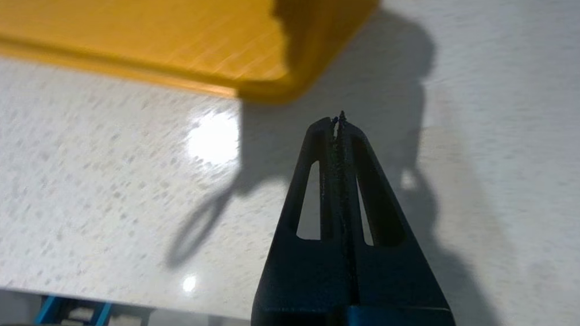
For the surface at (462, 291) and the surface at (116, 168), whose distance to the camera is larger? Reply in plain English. In terms of distance to the camera, between the surface at (462, 291) and the surface at (116, 168) the larger belongs to the surface at (462, 291).
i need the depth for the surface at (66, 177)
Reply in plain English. From the lens, the surface at (66, 177) is about 22.9 centimetres away.
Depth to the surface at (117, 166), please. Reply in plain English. The distance between the camera and the surface at (117, 166) comes out to 23.0 centimetres.
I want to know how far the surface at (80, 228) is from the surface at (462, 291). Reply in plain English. Going straight from the surface at (80, 228) to the surface at (462, 291) covers 26.9 centimetres.
